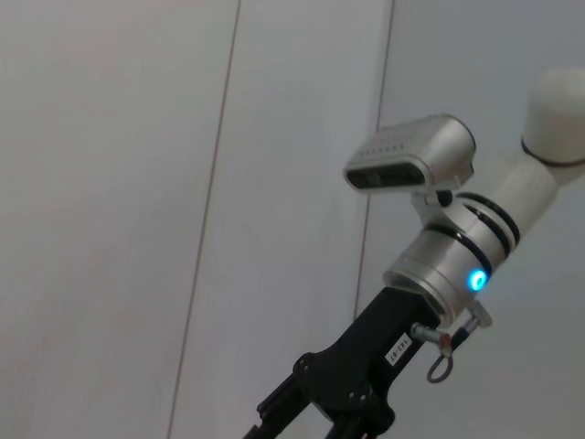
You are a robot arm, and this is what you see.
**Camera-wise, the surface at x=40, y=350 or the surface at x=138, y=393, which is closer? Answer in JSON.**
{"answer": "surface at x=40, y=350"}

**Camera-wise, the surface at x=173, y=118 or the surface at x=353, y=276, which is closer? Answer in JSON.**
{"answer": "surface at x=173, y=118"}

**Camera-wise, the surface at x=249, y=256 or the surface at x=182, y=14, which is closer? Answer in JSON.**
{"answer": "surface at x=182, y=14"}

